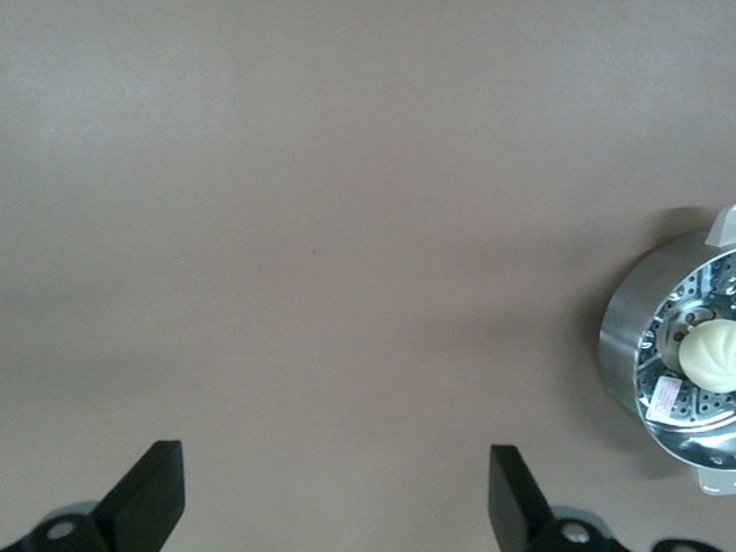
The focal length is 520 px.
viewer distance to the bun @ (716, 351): 54.0 cm
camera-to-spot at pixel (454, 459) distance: 60.1 cm
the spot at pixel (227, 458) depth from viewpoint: 58.9 cm
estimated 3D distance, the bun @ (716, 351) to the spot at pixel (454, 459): 30.3 cm
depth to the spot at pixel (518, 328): 56.5 cm
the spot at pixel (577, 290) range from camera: 55.7 cm
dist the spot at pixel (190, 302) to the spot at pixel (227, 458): 18.4 cm
